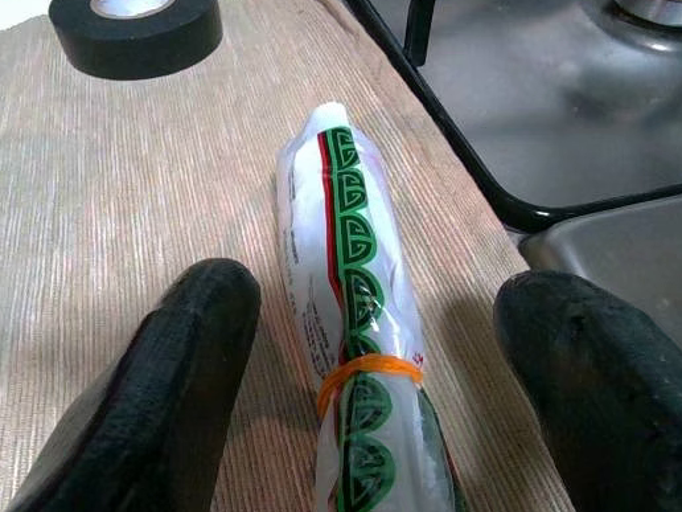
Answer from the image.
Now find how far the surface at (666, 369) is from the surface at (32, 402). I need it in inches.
4.5in
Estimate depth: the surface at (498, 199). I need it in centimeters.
14.5cm
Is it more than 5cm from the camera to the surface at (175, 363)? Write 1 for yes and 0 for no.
1
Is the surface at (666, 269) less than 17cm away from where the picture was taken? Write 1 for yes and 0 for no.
1
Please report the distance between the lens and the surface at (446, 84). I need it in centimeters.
18.3cm
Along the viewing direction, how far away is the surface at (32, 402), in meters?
0.109m
